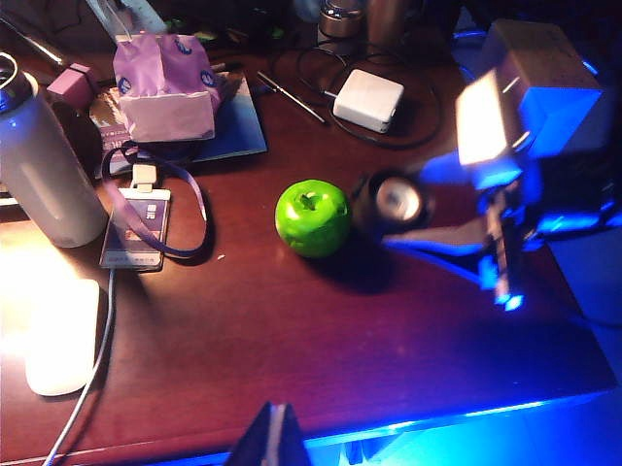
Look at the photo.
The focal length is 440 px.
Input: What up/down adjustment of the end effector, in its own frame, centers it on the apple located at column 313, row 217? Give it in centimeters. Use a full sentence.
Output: For the arm to point straight at the apple located at column 313, row 217, its up/down shift in the gripper's own frame is 11.8 cm down.
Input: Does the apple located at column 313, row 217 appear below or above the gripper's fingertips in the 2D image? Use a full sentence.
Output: In the 2D image, the apple located at column 313, row 217 is above the gripper's fingertips.
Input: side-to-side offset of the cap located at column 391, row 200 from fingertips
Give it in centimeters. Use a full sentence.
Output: Lining my fingers up with the cap located at column 391, row 200 takes a sideways move of 6.4 cm right.
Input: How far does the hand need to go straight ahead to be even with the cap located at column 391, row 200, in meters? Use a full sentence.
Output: Projected onto the approach axis, the distance from the fingertips to the cap located at column 391, row 200 comes to 0.258 m.
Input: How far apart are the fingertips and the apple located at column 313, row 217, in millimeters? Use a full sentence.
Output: Measured from the fingertips, the apple located at column 313, row 217 is 346 mm away.
